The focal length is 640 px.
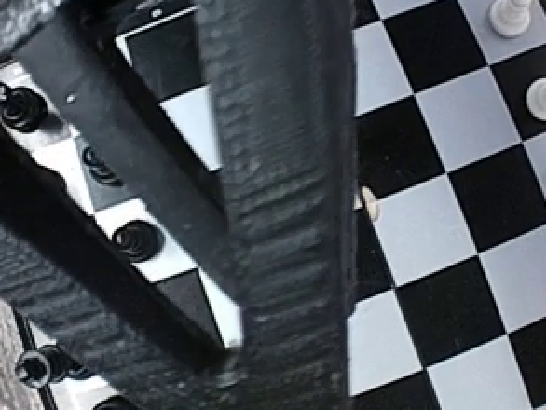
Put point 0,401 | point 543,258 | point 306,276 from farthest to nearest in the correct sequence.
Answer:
point 0,401 → point 543,258 → point 306,276

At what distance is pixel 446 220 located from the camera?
225 millimetres

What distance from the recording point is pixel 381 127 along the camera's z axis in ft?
0.755

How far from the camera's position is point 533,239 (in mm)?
221

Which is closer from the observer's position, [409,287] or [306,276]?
[306,276]

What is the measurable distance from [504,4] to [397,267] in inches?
4.18

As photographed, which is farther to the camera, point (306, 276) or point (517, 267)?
point (517, 267)

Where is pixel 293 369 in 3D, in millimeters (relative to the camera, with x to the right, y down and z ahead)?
(2, 17, 64)

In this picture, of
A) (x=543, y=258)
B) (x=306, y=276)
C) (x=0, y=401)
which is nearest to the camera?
(x=306, y=276)

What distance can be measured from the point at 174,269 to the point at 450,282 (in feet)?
0.328

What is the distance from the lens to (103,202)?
238 millimetres

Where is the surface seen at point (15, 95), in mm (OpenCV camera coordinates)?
(-102, -41, 236)

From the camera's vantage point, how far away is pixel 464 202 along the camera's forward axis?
0.737 ft

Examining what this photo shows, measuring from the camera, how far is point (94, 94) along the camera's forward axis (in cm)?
9.7

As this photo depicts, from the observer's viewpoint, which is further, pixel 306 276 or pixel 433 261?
pixel 433 261

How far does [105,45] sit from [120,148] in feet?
0.055

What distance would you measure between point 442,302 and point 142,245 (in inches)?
4.33

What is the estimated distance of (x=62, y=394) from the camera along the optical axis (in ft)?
0.765

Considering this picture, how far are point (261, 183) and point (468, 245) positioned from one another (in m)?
0.185

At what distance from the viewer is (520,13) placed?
21.7 centimetres

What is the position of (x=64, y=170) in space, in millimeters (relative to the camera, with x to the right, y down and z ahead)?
(-81, -12, 240)

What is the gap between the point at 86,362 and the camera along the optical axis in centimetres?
6.6

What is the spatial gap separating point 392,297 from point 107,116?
5.95 inches
